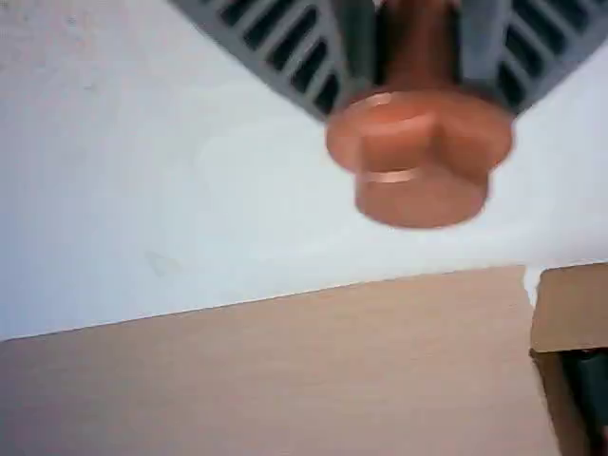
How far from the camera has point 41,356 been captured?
21.9cm

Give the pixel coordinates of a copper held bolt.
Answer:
(418, 157)

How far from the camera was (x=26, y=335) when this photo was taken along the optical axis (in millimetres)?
222

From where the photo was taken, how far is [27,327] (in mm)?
224
